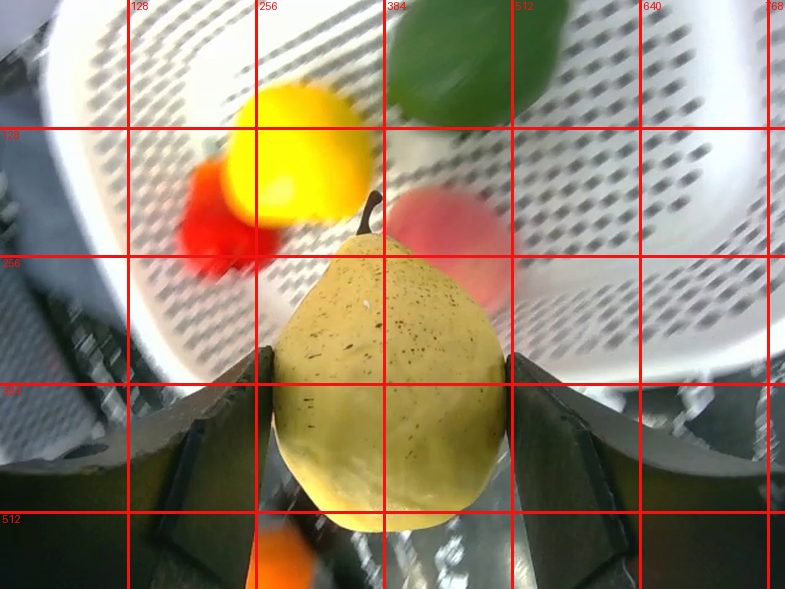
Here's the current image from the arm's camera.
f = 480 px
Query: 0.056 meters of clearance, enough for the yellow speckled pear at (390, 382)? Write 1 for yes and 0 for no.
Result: 0
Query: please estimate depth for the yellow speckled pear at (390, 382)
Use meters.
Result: 0.121 meters
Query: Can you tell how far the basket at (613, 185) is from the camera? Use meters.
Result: 0.241 meters
